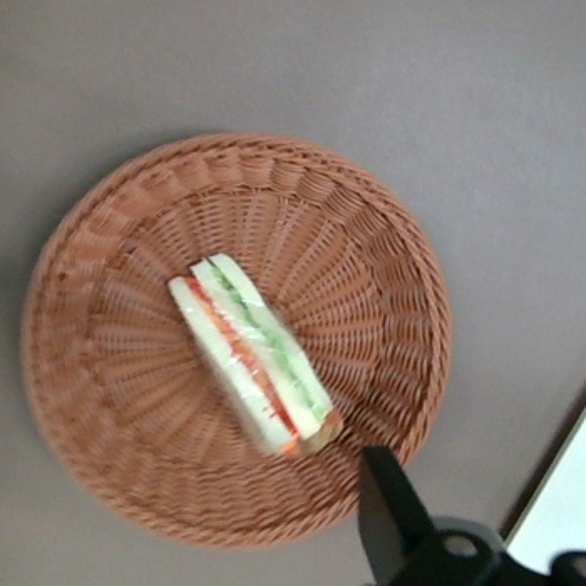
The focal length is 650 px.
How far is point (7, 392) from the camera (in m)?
0.49
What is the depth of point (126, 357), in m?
0.48
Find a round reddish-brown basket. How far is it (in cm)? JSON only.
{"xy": [113, 317], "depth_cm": 47.7}
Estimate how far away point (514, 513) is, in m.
0.54
